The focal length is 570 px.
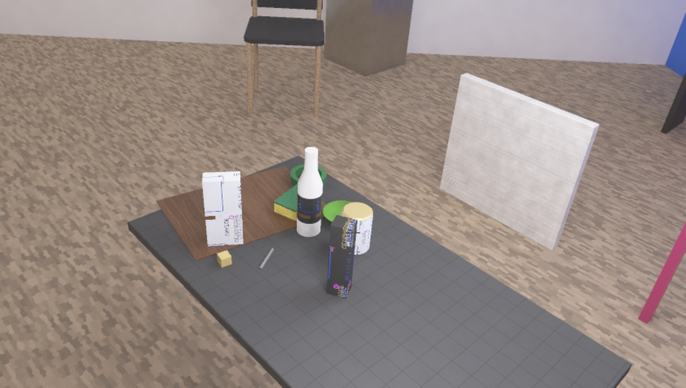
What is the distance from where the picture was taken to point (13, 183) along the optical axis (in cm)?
258.5

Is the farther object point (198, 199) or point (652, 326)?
point (652, 326)

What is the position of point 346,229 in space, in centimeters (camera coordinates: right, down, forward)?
(0.7, 7.1, 114.3)

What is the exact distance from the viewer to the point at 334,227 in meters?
1.150

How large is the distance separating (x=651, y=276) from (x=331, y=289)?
167.8cm

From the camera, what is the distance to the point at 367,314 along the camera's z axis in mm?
1212

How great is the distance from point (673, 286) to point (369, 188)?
134.2cm

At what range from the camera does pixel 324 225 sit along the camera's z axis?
4.796 feet

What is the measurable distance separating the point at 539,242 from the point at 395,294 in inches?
54.53

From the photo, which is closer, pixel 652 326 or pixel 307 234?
pixel 307 234

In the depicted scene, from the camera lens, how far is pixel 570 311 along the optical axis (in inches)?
83.37

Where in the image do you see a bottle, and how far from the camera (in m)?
(309, 196), 1.349 m

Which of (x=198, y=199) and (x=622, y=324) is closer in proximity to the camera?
(x=198, y=199)

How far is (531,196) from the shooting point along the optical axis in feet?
7.861

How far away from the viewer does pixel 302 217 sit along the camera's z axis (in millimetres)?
1386

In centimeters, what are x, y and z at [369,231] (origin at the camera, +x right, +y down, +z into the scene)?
(6.2, 8.9, 134.8)

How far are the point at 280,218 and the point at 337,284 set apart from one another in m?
0.314

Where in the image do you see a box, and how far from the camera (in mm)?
(341, 255), 1184 mm

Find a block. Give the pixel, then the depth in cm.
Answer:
(224, 259), 129.5 cm

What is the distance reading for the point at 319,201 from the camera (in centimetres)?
137.4
